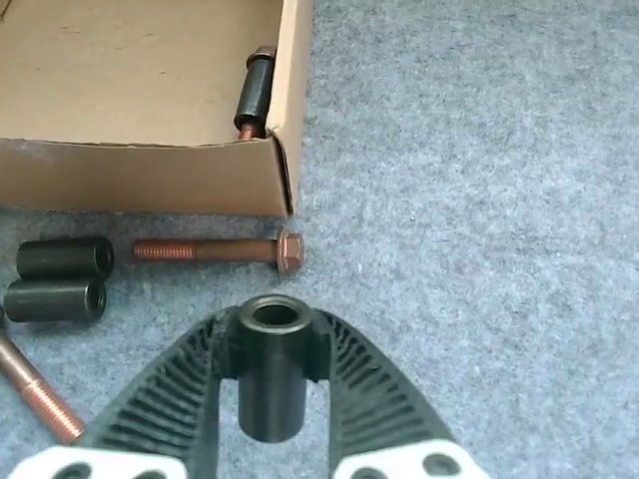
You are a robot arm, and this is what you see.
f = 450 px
Please give distance of the loose bolt located at (214,249) from the cardboard box located at (150,177).
Answer: 4.1 cm
Q: distance between the spot at (524,19) and the black sleeve located at (272,398)?
Answer: 24.6 cm
Less than 30 cm from the camera: is that where the loose bolt located at (214,249) is?
Answer: yes
